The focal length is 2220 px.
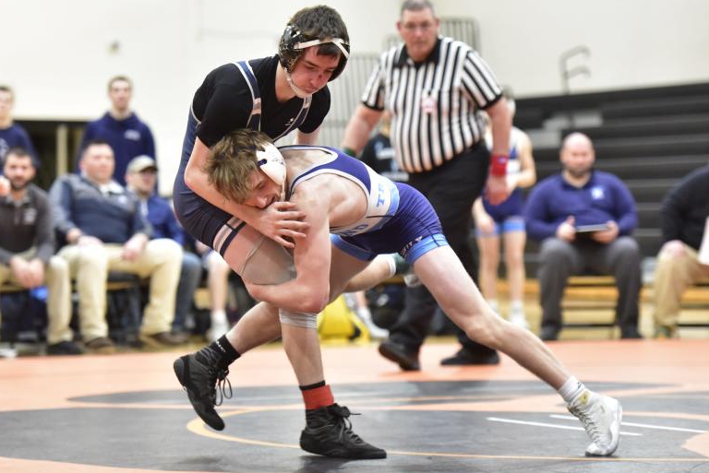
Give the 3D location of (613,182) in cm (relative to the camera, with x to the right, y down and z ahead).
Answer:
(170, -36, 1460)

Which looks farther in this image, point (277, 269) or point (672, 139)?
point (672, 139)

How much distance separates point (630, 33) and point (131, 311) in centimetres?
1340

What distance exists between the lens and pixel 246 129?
5465mm

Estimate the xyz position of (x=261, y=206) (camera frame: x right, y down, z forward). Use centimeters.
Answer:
(-22, -7, 538)

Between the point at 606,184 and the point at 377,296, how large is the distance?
170cm

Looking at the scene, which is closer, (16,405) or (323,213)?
(323,213)

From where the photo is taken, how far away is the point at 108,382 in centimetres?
929

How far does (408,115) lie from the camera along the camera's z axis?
379 inches

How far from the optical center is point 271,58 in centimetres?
569

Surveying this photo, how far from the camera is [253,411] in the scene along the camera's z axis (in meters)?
7.44

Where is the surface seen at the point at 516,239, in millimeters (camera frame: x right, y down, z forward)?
(1104, 19, 15176)

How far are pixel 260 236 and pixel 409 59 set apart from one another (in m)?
4.00

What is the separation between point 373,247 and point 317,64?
3.06 feet

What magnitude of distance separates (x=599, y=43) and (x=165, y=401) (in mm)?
19361

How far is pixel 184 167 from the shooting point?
5.99 metres

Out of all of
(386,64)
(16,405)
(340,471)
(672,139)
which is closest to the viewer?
(340,471)

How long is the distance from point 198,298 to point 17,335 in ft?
18.4

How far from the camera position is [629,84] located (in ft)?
85.9

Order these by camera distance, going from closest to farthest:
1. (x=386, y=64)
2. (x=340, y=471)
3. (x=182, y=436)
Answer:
(x=340, y=471) → (x=182, y=436) → (x=386, y=64)

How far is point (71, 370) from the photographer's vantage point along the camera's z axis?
33.9ft

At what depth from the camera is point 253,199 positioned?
17.6ft

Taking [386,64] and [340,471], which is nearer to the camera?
[340,471]
